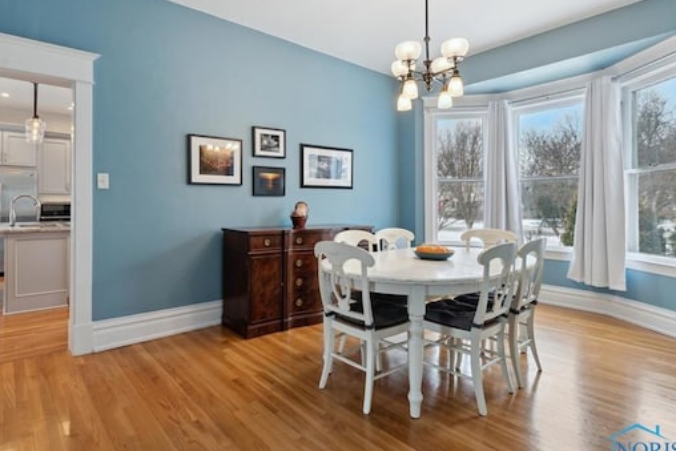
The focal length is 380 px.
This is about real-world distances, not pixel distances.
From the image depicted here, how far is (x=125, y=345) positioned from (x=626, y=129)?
16.4 ft

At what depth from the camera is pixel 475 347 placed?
215 centimetres

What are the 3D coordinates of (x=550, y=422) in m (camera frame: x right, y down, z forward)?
(1.10, 1.02, 2.08)

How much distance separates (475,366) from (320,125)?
303cm

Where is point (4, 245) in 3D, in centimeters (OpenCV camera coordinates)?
(-336, 20, 373)

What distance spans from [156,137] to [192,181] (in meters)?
0.47

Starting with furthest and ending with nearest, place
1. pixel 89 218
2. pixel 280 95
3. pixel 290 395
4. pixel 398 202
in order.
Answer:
pixel 398 202 > pixel 280 95 > pixel 89 218 > pixel 290 395

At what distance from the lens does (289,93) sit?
399cm

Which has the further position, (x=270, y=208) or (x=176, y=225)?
(x=270, y=208)

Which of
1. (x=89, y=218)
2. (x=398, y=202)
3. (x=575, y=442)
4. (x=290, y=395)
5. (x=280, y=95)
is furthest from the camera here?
(x=398, y=202)

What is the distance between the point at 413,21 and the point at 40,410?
408 centimetres

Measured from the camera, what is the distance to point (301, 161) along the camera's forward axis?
4148 mm

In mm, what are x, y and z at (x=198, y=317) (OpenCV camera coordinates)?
(-1273, 828, 3474)

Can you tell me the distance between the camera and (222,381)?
2.48 m

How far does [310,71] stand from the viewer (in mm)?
4151

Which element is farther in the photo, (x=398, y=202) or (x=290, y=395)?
(x=398, y=202)

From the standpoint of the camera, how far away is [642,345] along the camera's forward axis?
317 centimetres

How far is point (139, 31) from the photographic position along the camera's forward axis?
9.82ft

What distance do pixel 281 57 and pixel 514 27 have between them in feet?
7.79

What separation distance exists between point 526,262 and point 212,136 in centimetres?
277

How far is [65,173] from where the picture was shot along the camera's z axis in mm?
6236

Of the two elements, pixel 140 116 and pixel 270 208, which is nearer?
pixel 140 116

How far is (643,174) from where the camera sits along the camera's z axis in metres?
3.73
